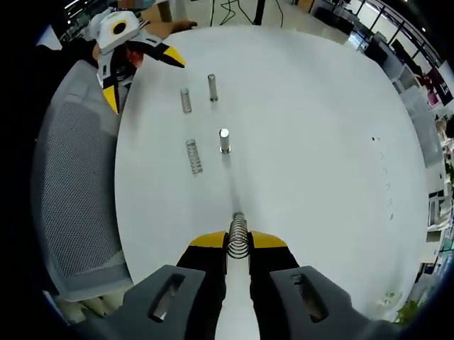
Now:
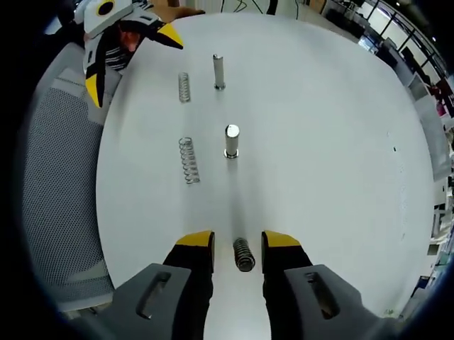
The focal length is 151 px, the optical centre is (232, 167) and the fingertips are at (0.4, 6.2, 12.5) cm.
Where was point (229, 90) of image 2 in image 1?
[223, 99]
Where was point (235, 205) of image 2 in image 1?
[231, 193]
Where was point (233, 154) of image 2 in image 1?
[226, 149]
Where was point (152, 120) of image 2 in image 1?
[161, 127]
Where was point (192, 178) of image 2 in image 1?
[197, 169]
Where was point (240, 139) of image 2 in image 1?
[231, 139]
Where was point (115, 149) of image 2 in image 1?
[131, 152]
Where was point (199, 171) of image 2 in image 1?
[202, 164]
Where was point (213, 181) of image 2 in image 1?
[212, 171]
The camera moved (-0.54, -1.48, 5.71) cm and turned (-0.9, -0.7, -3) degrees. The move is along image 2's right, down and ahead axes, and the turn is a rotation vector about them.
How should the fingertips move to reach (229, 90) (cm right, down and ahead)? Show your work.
Same point in image 1: (223, 99)
Lens distortion: small
Without the rotation = (223, 99) rotated by (0.9, 0.7, 3) degrees = (228, 96)
Shift in y = 96 - 90 = 6 px, too small to triangulate
Depth by eye ≈ 19.3 cm
Right of the camera ≈ -0.5 cm
Down from the camera ≈ -10.9 cm
From the fingertips = (right, down, depth) - fingertips = (-0.5, -10.9, 19.3) - (0.4, 6.2, 12.5) = (-0.9, -17.1, 6.8) cm
Would the fingertips close on that exact spot? no
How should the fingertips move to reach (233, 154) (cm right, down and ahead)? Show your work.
Same point in image 1: (226, 149)
Lens distortion: small
Without the rotation = (226, 149) rotated by (0.9, 0.7, 3) degrees = (229, 146)
Shift in y = 146 - 154 = -8 px, too small to triangulate
Depth by eye ≈ 15.7 cm
Right of the camera = (x - centre x) · depth / focal length = (233 - 232) · 15.7 / 151 = 0.1 cm
Down from the camera = (y - centre y) · depth / focal length = (154 - 167) · 15.7 / 151 = -1.4 cm
From the fingertips = (right, down, depth) - fingertips = (0.1, -1.4, 15.7) - (0.4, 6.2, 12.5) = (-0.3, -7.6, 3.2) cm
Would the fingertips close on that exact spot? no
